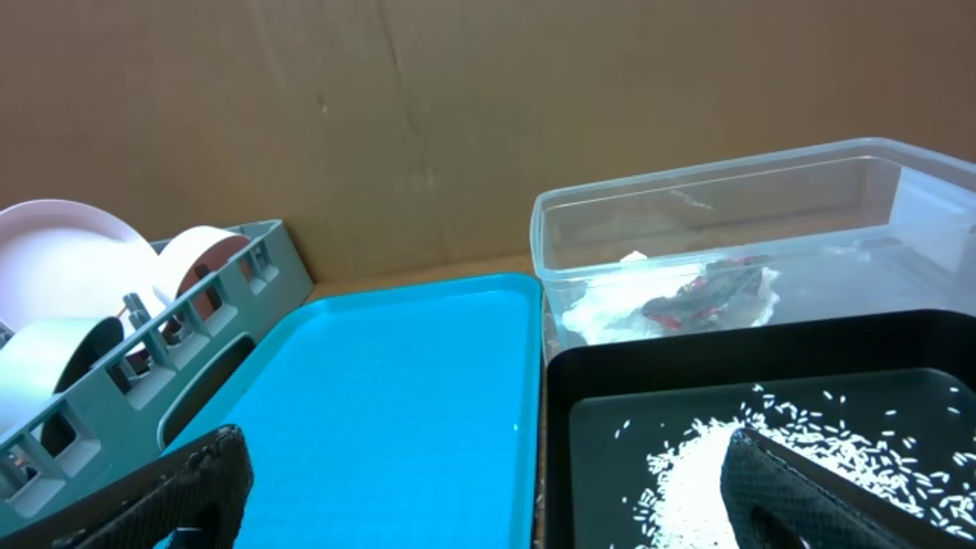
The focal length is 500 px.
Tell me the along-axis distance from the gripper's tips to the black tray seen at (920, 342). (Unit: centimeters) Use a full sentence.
Counting only the direction the gripper points, the black tray is ahead of the jaw tips by 20 centimetres.

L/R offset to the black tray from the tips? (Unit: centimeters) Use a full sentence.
I need to move sideways to line up with the black tray, and the move is 28 centimetres right.

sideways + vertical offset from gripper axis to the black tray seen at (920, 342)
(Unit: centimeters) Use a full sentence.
Aligning the claw with the black tray seen at (920, 342) in gripper coordinates takes 28 centimetres right and 10 centimetres down.

